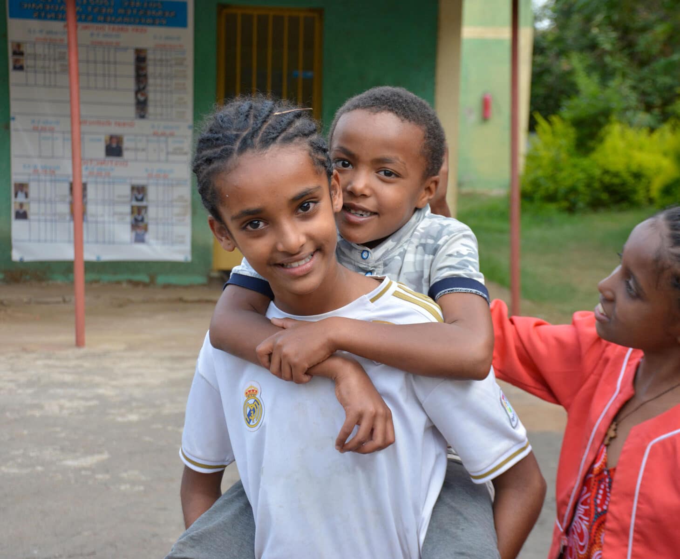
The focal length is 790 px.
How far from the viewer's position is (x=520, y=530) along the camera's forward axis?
1446 millimetres

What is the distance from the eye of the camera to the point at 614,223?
13711mm

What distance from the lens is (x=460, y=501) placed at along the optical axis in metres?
1.42

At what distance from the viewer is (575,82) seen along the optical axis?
65.7 feet

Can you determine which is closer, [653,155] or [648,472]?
[648,472]

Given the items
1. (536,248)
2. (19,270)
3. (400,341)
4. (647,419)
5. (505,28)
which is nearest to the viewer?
(400,341)

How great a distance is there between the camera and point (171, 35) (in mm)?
6781

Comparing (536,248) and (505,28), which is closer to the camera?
(536,248)

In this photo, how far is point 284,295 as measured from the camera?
4.81ft

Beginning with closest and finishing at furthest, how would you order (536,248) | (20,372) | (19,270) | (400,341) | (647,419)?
1. (400,341)
2. (647,419)
3. (20,372)
4. (19,270)
5. (536,248)

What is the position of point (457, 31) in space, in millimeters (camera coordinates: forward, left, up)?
(6910, -1031, 2182)

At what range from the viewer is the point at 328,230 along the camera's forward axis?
4.53 feet

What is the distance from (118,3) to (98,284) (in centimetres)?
247

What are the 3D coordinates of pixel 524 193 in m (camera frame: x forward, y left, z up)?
(16.30, -3.82, 1.78)

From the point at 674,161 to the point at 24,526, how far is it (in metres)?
14.5

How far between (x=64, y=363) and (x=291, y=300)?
3.96m

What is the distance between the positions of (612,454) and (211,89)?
5.90 m

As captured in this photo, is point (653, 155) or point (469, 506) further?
point (653, 155)

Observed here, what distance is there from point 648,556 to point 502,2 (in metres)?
15.5

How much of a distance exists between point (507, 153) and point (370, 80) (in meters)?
9.19

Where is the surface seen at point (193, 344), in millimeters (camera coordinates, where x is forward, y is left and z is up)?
(5695, 1062, -468)

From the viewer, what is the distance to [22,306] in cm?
661

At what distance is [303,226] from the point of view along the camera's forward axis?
4.42 feet
